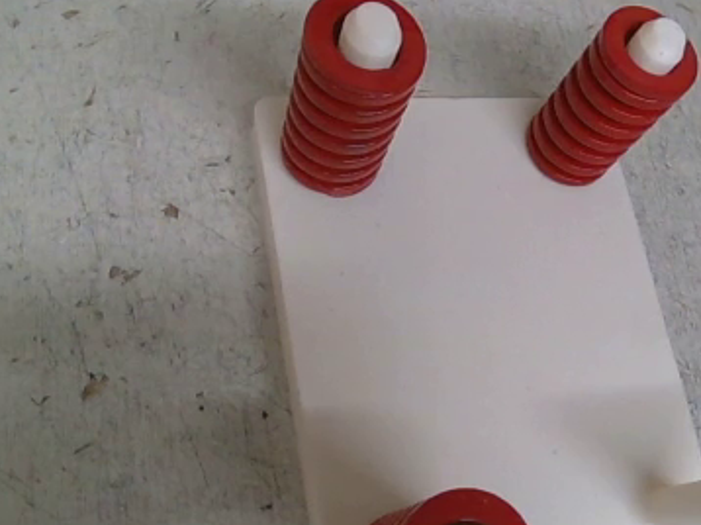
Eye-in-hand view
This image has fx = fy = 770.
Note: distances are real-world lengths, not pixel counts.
Straight-line distance, point (592,304) to point (8,416): 6.5 inches.
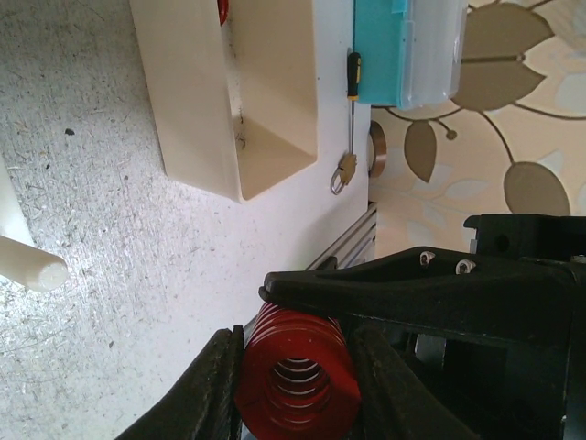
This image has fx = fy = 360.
Straight-line distance, point (281,392) to point (59,247): 6.7 inches.
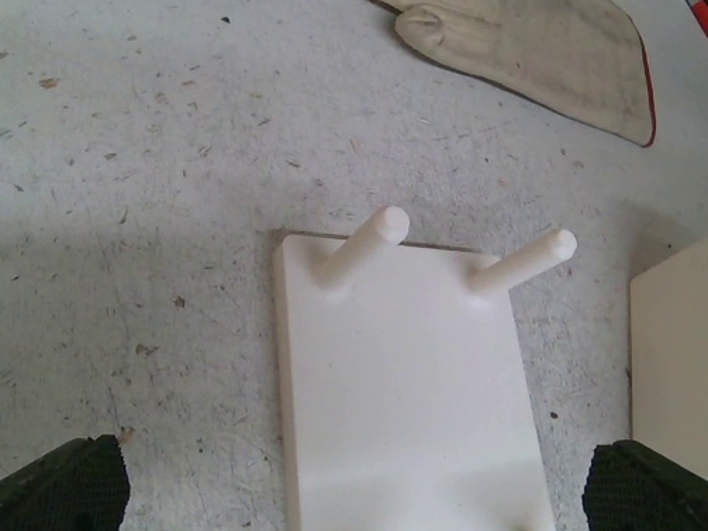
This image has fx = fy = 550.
Straight-line distance, point (504,137) to point (421,140): 2.6 inches.
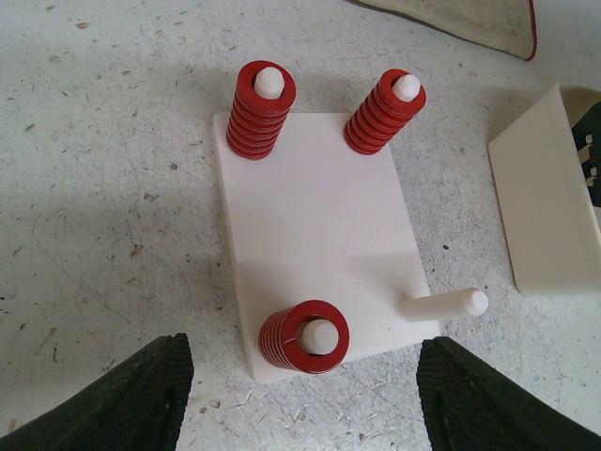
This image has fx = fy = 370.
Straight-line distance, point (47,285) to point (220,226): 3.6 inches.
